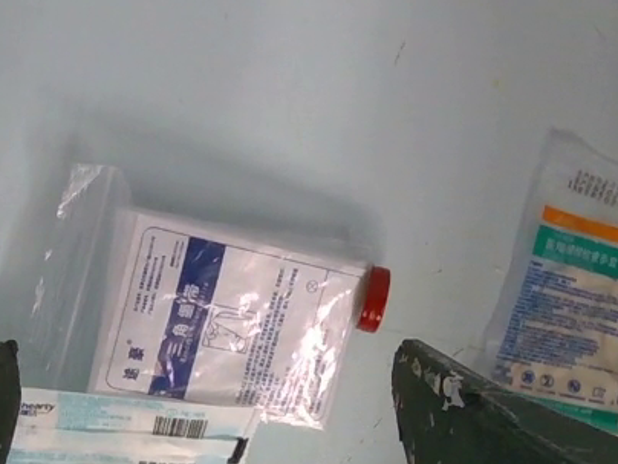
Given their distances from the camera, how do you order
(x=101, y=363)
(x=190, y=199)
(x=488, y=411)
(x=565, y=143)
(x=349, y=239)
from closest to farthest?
1. (x=488, y=411)
2. (x=101, y=363)
3. (x=190, y=199)
4. (x=349, y=239)
5. (x=565, y=143)

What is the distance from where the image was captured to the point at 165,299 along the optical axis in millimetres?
222

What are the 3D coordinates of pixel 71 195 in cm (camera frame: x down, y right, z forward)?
(-1.3, -8.2, 21.9)

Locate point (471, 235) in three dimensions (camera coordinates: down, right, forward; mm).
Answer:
(2, 67, 290)

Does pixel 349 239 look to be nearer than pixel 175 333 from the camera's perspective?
No

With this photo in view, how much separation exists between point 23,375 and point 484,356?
0.194 metres

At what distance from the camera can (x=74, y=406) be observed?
0.220m

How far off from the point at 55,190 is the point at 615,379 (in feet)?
0.853

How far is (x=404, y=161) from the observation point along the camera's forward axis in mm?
275

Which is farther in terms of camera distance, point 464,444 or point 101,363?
point 101,363

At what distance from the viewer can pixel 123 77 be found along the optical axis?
9.25 inches

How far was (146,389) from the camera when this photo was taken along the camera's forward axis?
22.4 centimetres

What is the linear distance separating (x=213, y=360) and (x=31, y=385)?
0.068 metres

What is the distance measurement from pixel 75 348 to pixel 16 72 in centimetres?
10.0

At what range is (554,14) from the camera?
29.1 centimetres

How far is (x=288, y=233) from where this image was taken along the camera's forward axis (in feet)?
0.855

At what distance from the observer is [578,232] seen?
0.307m

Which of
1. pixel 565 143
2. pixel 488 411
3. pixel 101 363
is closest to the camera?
pixel 488 411

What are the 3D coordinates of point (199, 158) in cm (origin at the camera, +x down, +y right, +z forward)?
(-2.7, -4.2, 24.7)

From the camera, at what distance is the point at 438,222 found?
0.284 metres

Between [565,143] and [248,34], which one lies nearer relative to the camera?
[248,34]

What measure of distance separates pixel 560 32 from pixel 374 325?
144mm

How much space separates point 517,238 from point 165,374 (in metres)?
0.162
